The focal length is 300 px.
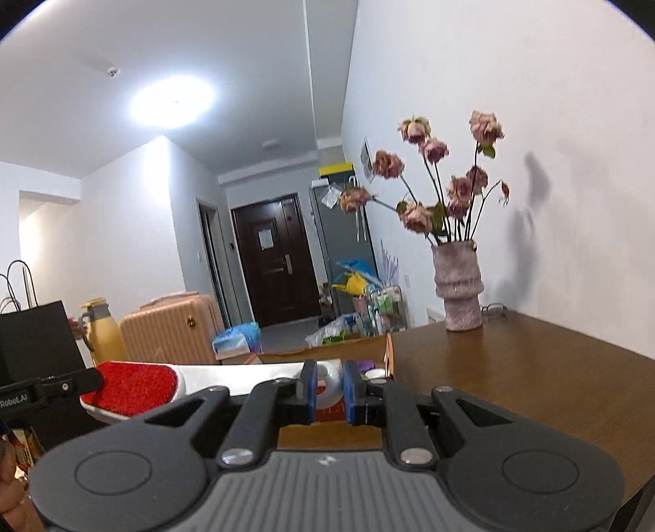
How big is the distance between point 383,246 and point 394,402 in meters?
2.764

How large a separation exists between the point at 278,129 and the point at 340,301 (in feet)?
7.577

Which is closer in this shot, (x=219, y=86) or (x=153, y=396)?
(x=153, y=396)

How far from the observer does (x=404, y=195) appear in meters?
1.747

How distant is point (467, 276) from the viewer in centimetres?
73.0

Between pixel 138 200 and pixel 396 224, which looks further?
pixel 138 200

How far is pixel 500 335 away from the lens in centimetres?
66.0

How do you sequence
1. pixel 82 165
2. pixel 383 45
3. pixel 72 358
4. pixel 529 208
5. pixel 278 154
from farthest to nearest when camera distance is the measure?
pixel 278 154
pixel 82 165
pixel 383 45
pixel 529 208
pixel 72 358

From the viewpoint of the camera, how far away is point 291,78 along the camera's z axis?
7.586 feet

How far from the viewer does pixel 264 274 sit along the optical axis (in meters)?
5.088

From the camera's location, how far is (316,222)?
3338 millimetres

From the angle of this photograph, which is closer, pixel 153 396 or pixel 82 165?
pixel 153 396

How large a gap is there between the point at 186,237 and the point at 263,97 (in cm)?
172.5

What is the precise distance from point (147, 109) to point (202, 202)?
1748mm

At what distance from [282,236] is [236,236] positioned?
0.820m

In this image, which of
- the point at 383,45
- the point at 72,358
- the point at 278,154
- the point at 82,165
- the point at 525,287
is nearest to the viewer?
the point at 72,358

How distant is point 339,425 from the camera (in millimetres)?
462

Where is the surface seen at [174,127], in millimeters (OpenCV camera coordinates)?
(-1655, -1792, 2599)

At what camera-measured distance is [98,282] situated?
109.80 inches

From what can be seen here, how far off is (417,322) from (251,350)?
1.535 meters

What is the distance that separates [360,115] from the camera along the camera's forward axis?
7.407 feet

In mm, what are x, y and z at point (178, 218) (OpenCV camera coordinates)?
(-1629, -827, 2946)

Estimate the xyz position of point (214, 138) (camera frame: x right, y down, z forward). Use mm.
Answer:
(-1414, -1925, 3213)
